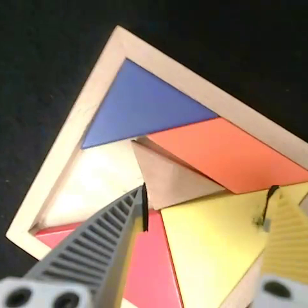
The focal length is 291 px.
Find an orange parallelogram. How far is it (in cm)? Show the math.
Pixel: (232, 154)
Edge pixels: (217, 183), (246, 132)
Span in the image = sqrt((246 - 217)^2 + (183 - 132)^2) = 59 px
True span: about 2.7 cm
Depth = focal length * true span / span in the image = 291 * 2.7 / 59 = 13.3 cm
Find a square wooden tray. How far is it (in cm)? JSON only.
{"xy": [174, 71], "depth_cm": 13.1}
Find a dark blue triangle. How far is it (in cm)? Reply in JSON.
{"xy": [143, 106], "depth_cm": 13.9}
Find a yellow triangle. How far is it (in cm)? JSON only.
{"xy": [213, 251], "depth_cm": 14.4}
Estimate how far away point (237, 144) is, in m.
0.13
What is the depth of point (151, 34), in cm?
13.5
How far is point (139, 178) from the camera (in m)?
0.15
